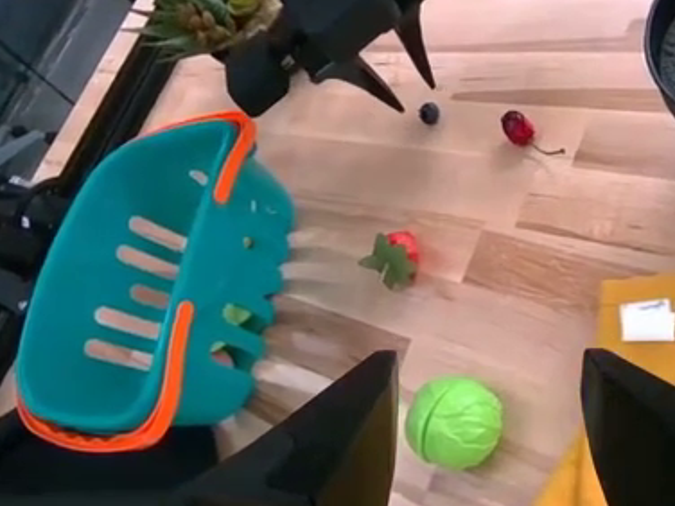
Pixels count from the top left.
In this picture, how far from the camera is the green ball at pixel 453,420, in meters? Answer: 0.289m
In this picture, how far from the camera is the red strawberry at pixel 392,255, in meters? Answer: 0.370m
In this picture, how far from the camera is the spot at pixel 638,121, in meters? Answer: 0.334m
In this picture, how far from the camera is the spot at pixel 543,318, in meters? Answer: 0.321m
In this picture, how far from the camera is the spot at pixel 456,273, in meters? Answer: 0.371m
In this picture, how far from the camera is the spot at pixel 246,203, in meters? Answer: 0.428m
